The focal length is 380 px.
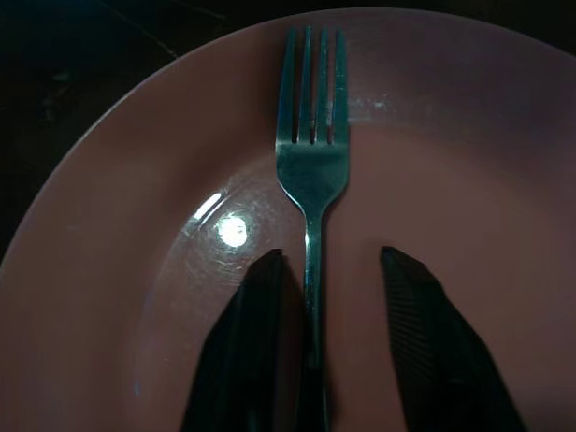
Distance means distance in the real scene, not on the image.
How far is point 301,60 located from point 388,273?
6.7cm

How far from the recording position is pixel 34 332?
0.094m

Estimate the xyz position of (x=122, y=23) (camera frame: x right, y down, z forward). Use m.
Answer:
(-0.061, -0.071, 0.139)

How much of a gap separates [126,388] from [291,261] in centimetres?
5.4

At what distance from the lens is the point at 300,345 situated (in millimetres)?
98

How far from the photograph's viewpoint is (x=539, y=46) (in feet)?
0.331

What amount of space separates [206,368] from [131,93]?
0.077m

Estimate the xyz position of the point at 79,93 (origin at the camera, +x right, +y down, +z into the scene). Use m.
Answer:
(-0.071, -0.042, 0.129)

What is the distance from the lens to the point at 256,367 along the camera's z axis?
0.218 feet

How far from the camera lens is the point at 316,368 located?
0.095 m

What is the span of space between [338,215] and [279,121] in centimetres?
3.4

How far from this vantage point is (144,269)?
107 millimetres

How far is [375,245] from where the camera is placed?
105 mm

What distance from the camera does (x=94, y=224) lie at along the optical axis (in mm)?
103

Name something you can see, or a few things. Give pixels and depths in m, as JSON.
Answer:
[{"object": "fork", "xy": [311, 180], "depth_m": 0.109}]
